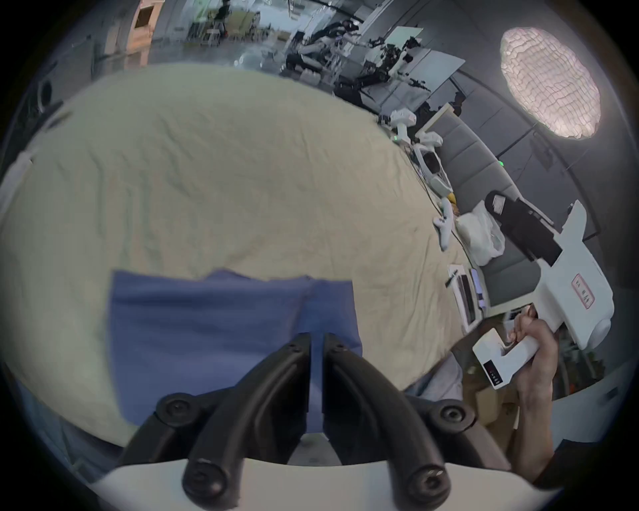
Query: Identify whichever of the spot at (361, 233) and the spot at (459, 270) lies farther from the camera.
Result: spot at (459, 270)
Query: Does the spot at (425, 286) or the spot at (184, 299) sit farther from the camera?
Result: spot at (425, 286)
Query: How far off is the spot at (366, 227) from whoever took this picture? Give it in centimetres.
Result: 34.2
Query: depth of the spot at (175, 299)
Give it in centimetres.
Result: 14.9
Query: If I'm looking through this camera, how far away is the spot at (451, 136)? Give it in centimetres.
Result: 77.5
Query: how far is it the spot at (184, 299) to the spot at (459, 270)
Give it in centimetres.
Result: 69.0
